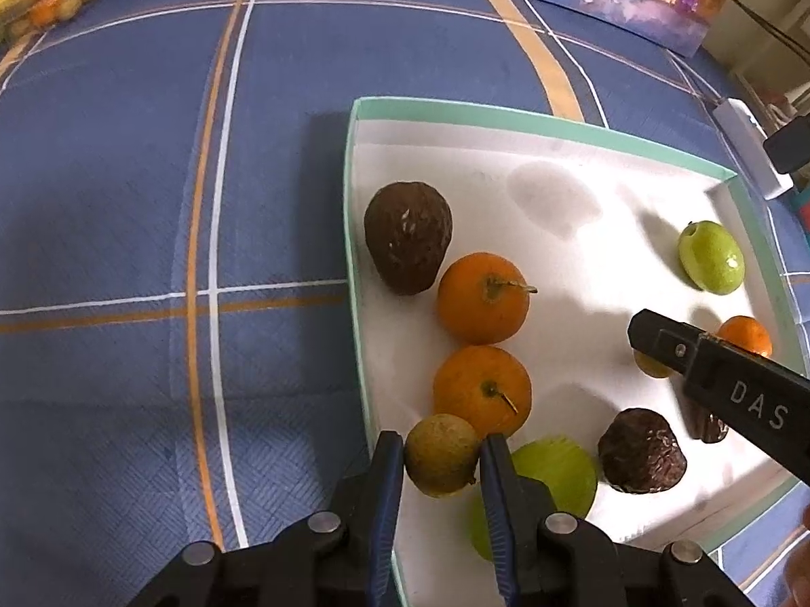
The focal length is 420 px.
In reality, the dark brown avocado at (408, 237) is 1.3 inches wide.
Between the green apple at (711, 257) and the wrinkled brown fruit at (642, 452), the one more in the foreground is the wrinkled brown fruit.
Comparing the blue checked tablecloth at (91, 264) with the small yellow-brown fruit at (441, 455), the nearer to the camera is the small yellow-brown fruit.
